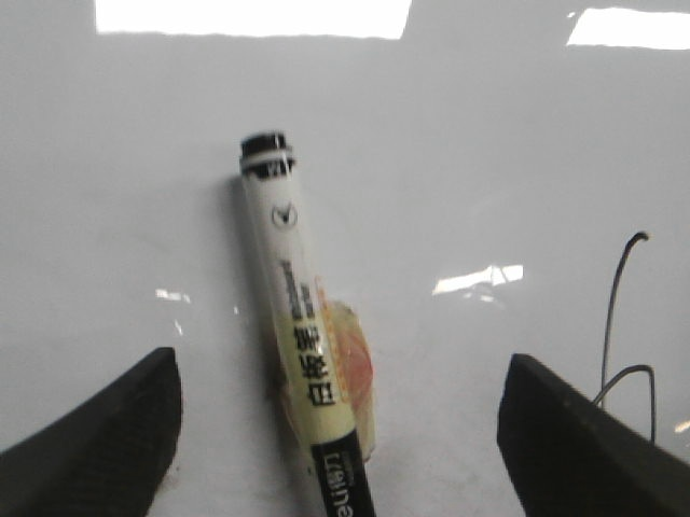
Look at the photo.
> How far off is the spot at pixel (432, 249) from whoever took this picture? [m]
0.184 m.
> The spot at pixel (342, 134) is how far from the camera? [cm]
17.4 cm.
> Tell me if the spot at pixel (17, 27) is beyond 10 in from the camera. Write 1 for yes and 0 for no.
0
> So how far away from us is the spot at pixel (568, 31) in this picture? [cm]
21.0 cm.
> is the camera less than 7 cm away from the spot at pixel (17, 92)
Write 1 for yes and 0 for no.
0
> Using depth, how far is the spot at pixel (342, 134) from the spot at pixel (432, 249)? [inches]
2.0 in.
